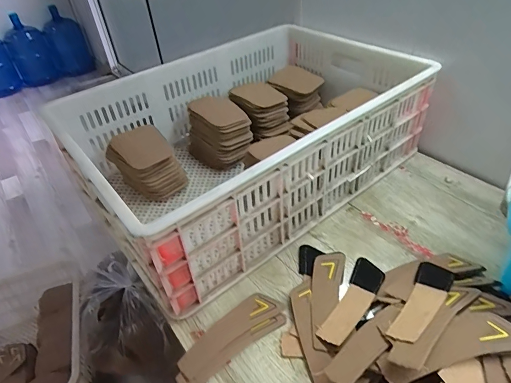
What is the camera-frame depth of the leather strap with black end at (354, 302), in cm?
49.8
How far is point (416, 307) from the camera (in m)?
0.45
